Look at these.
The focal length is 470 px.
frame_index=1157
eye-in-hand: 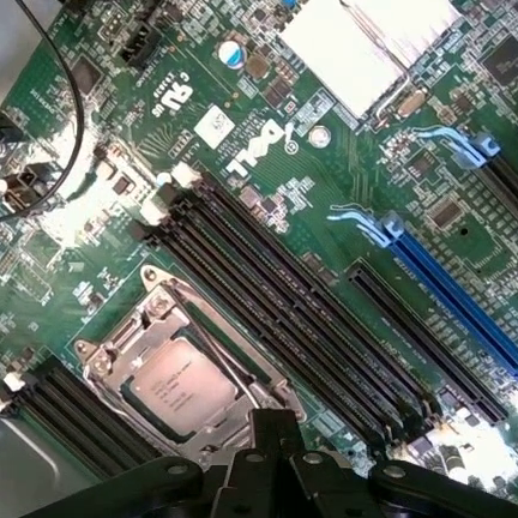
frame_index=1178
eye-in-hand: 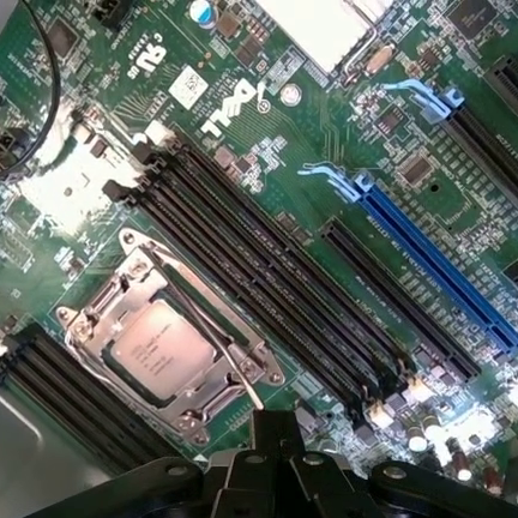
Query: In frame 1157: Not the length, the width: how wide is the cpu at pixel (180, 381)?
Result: 4.2 centimeters
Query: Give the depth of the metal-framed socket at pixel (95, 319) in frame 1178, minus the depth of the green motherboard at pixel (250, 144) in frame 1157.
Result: 4.4 centimeters
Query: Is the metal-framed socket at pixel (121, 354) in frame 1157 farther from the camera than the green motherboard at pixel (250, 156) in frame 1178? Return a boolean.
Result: True
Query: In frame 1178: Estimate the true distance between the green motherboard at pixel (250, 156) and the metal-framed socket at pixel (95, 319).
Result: 10.8 centimeters
